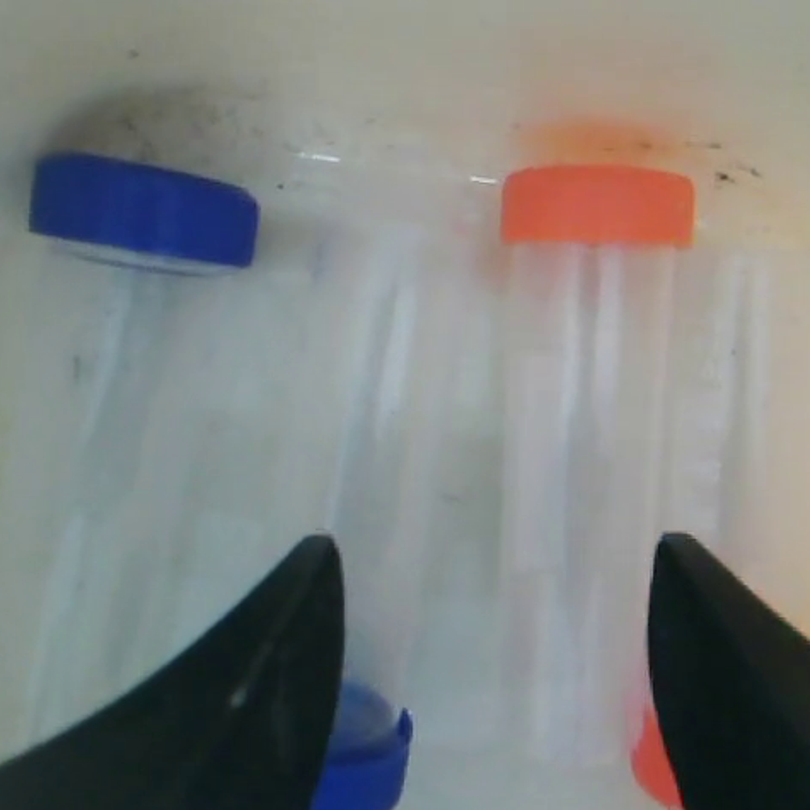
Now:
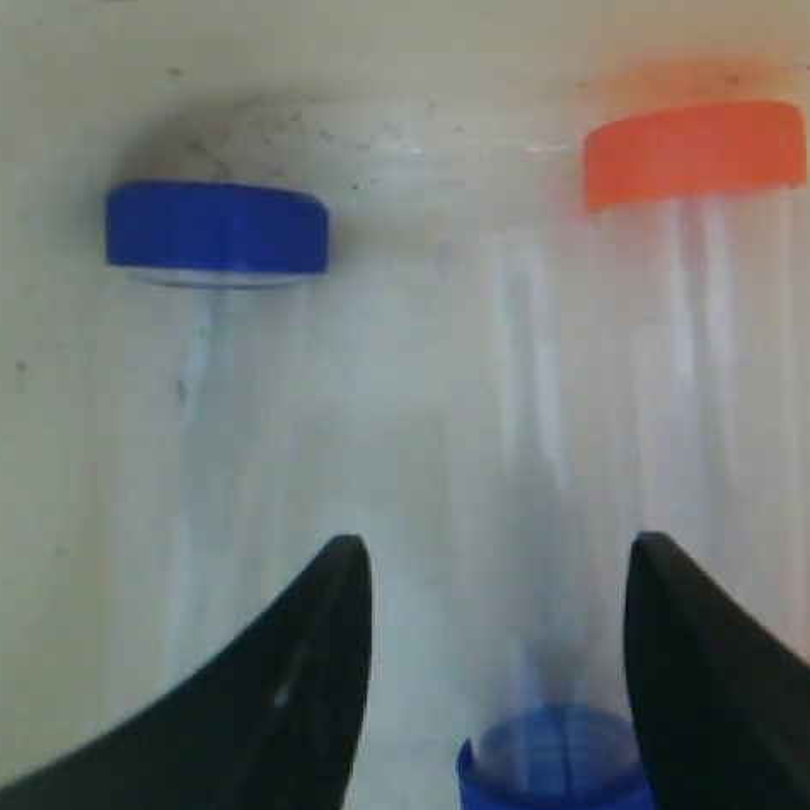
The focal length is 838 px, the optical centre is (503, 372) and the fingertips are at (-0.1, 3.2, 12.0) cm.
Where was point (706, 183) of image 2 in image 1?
[609, 235]
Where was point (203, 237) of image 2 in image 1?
[134, 218]
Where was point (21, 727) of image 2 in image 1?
out of view
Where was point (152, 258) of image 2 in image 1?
[79, 232]
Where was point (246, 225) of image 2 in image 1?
[179, 212]
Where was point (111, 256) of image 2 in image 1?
[34, 224]
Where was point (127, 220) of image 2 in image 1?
[57, 191]
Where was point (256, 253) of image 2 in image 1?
[185, 240]
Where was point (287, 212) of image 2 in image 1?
[221, 204]
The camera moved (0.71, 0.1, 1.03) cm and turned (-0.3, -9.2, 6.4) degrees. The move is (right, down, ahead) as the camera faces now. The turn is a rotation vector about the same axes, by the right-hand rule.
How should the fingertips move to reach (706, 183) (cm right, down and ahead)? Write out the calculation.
Match in image 1: (609, 235)
Lens distortion: small
With the camera's turn undone = (609, 235) rotated by (0.3, 9.2, -6.4) degrees = (733, 207)
Shift in x = 733 − 706 = 27 px
Pixels from centre = 733 − 503 = 230 px
Depth = (focal length × move right − pixels from centre × move ahead) ÷ shift = (838 × 0.71 − 230 × 1.03) ÷ 27 = (594.98 − 236.9) ÷ 27 = 358.08 ÷ 27 = 13.3 cm
Right of the camera = (x − centre x) × depth ÷ focal length = (706 − 503) × 13.3 ÷ 838 = 3.2 cm
Down from the camera = (y − centre y) × depth ÷ focal length = (183 − 372) × 13.3 ÷ 838 = -3.0 cm
From the fingertips = (right, down, depth) − fingertips = (3.2, -3.0, 13.3) − (-0.1, 3.2, 12.0) = (3.3, -6.2, 1.3) cm
Between the fingers? no
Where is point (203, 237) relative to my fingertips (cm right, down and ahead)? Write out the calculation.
Match in image 1: (134, 218)
Lens distortion: small
With the camera's turn undone = (134, 218) rotated by (0.3, 9.2, -6.4) degrees = (271, 255)
Shift in x = 271 − 203 = 68 px
Pixels from centre = 271 − 503 = -232 px
Depth = (focal length × move right − pixels from centre × move ahead) ÷ shift = (838 × 0.71 − (-232) × 1.03) ÷ 68 = (594.98 − (-238.96)) ÷ 68 = 833.94 ÷ 68 = 12.3 cm
Right of the camera = (x − centre x) × depth ÷ focal length = (203 − 503) × 12.3 ÷ 838 = -4.4 cm
Down from the camera = (y − centre y) × depth ÷ focal length = (237 − 372) × 12.3 ÷ 838 = -2.0 cm
From the fingertips = (right, down, depth) − fingertips = (-4.4, -2.0, 12.3) − (-0.1, 3.2, 12.0) = (-4.3, -5.2, 0.3) cm
Between the fingers? no
